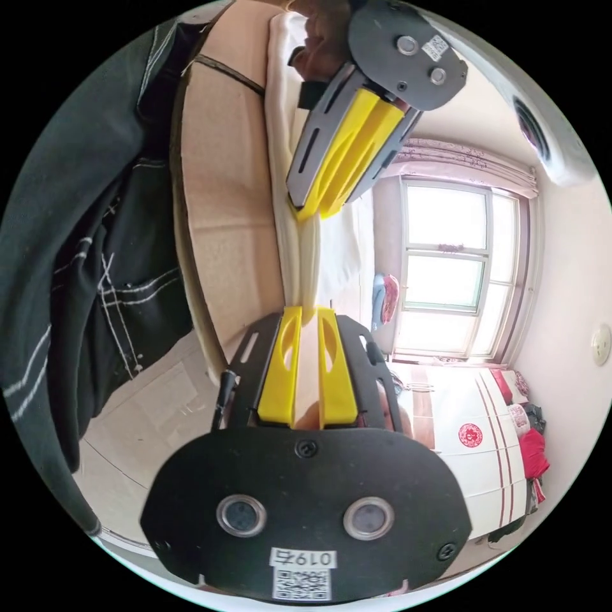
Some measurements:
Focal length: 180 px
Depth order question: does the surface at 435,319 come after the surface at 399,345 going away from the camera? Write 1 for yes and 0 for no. 0
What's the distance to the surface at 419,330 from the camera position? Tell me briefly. It's about 12.4 feet away.
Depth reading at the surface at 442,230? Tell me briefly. 9.2 feet.
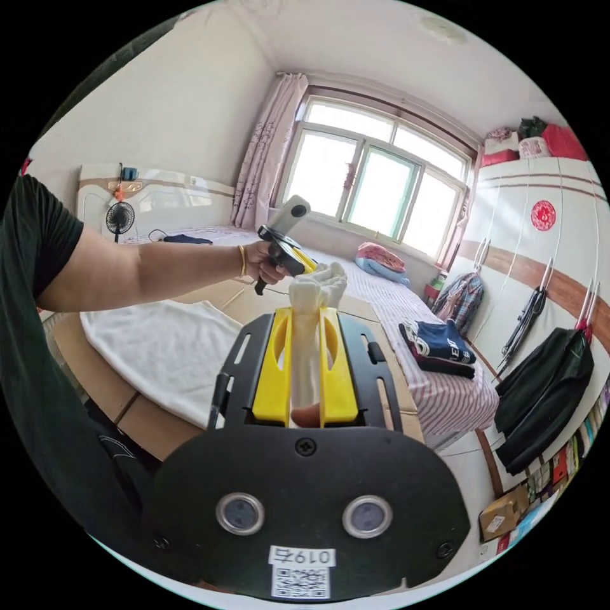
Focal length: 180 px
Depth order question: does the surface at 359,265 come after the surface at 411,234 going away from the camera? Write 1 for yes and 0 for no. 0
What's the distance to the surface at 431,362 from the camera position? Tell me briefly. It's about 2.7 feet away.
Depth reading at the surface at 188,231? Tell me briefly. 6.3 feet.
